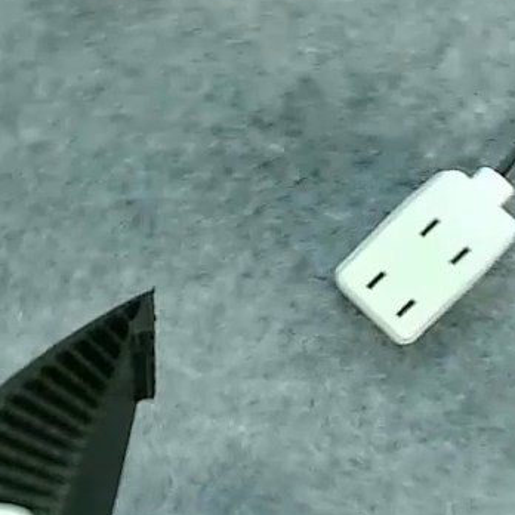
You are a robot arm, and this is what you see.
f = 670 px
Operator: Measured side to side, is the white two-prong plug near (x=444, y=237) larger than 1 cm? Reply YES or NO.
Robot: YES
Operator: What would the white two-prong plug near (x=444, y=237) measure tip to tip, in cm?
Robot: 5.7
